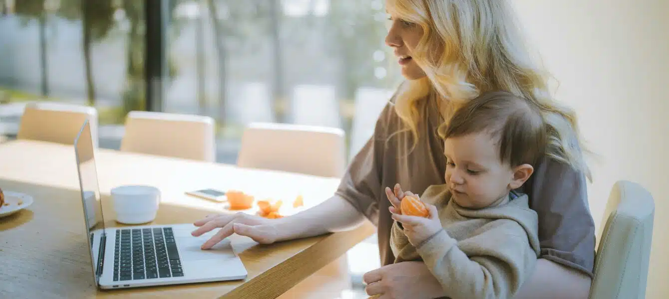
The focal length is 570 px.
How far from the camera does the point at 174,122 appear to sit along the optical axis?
2.66 meters

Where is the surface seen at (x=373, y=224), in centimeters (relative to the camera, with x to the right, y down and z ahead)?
(11, 21, 161)

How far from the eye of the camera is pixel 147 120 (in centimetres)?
273

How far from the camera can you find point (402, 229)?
1241mm

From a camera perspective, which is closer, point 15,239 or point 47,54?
point 15,239

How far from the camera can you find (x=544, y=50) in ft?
8.29

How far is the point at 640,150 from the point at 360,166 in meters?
1.47

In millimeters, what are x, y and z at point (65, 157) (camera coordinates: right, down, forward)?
(-1119, 32, 2365)

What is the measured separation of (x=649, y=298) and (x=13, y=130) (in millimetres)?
4390

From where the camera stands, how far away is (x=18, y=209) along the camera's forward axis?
146cm

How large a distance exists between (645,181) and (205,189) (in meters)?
1.84

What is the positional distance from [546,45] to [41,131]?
2.53m

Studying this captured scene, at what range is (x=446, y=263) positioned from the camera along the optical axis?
105cm

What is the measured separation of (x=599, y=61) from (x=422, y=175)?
138 cm

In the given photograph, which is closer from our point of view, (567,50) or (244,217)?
(244,217)

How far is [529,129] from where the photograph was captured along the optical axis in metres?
1.16

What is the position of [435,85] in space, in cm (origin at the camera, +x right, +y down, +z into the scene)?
(24, -15, 133)

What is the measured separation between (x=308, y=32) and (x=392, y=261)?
84.1 inches

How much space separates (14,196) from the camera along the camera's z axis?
158cm

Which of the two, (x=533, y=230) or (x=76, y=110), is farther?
(x=76, y=110)

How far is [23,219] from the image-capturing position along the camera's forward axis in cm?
146

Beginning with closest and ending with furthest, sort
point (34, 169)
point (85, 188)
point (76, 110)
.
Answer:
point (85, 188) < point (34, 169) < point (76, 110)

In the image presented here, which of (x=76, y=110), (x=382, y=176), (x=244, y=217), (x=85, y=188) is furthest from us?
(x=76, y=110)
